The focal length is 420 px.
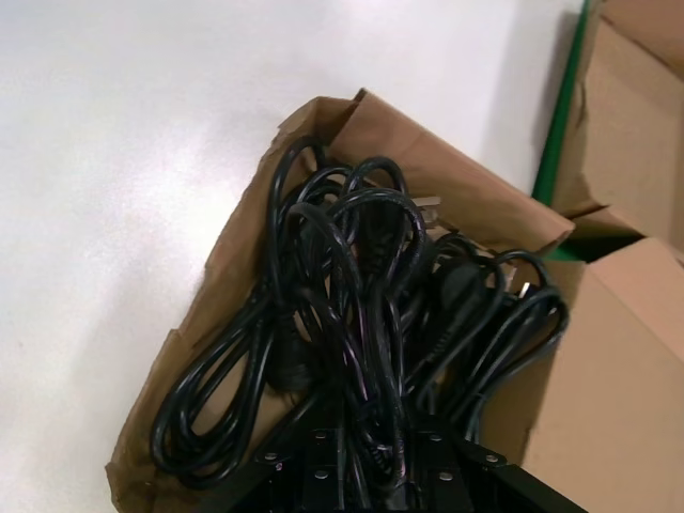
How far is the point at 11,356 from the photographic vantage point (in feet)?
0.715

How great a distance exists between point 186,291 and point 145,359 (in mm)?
44

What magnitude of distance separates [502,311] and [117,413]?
23.7 centimetres

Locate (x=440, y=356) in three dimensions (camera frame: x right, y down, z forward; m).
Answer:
(0.059, 0.060, 0.257)

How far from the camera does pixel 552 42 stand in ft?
1.275

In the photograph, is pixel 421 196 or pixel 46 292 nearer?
pixel 46 292

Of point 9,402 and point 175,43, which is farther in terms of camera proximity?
point 175,43

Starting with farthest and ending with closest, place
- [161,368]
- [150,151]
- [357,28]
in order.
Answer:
[357,28] > [150,151] > [161,368]

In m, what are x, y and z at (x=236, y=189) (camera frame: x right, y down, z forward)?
(-0.070, -0.045, 0.271)

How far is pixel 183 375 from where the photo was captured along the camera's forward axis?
21.8cm

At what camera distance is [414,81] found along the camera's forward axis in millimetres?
331

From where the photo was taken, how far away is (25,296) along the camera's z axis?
8.83 inches

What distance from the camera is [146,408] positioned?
21.4 centimetres

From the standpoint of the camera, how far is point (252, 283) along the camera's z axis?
0.251m

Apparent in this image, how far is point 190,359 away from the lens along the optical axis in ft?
0.747

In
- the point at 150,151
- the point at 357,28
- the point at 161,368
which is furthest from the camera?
the point at 357,28

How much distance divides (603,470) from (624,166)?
0.265 meters

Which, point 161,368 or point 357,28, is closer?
point 161,368

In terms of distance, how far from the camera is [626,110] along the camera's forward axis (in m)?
0.398

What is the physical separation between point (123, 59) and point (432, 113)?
221 millimetres

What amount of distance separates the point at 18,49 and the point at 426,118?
27.1 centimetres

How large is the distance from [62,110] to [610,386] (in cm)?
42.8

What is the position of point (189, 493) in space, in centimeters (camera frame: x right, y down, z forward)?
(-8.4, 12.7, 22.5)
